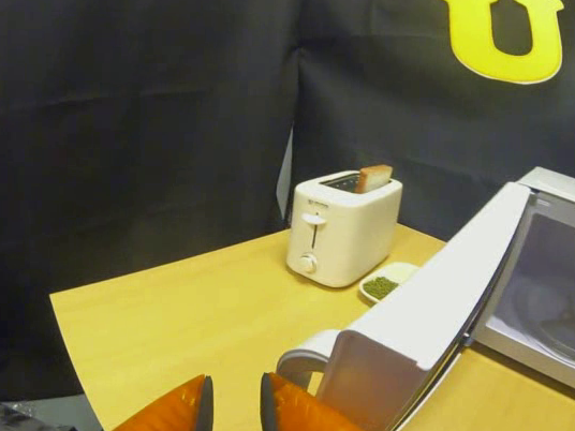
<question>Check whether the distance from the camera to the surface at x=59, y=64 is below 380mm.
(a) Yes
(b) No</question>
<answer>(b) No</answer>
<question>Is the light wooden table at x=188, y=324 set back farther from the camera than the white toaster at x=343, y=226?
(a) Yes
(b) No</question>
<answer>(b) No</answer>
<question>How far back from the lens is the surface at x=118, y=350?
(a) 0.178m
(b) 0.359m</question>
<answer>(b) 0.359m</answer>
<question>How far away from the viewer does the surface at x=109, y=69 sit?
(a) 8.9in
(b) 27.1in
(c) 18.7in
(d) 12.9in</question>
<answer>(b) 27.1in</answer>
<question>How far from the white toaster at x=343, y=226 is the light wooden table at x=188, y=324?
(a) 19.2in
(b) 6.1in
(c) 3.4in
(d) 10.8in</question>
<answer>(d) 10.8in</answer>
